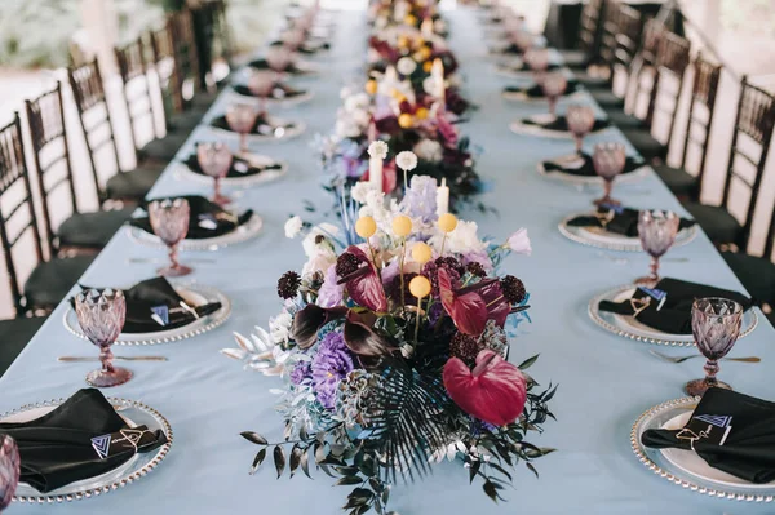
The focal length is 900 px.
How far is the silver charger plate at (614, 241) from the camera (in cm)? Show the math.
Opposite edges: (557, 228), (696, 235)
Real span: about 34.4 cm
Apparent span = sqrt((696 - 557)^2 + (235 - 228)^2) = 139 px
Distance from the camera = focal length * real span / apparent span = 900 * 34.4 / 139 = 222.7 cm
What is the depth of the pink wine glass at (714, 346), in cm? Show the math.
Opposite edges: (708, 297), (700, 396)
Real span: about 16.6 cm
Apparent span = sqrt((708 - 700)^2 + (396 - 297)^2) = 99 px
Distance from the camera = focal length * real span / apparent span = 900 * 16.6 / 99 = 150.9 cm
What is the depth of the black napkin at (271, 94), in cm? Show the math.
Opposite edges: (233, 91), (307, 91)
Real span: about 31.1 cm
Apparent span = 307 - 233 = 74 px
Distance from the camera = focal length * real span / apparent span = 900 * 31.1 / 74 = 378.2 cm
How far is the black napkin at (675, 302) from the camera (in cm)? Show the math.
Opposite edges: (598, 309), (753, 301)
Real span: about 31.6 cm
Apparent span = sqrt((753 - 598)^2 + (309 - 301)^2) = 155 px
Distance from the camera = focal length * real span / apparent span = 900 * 31.6 / 155 = 183.5 cm
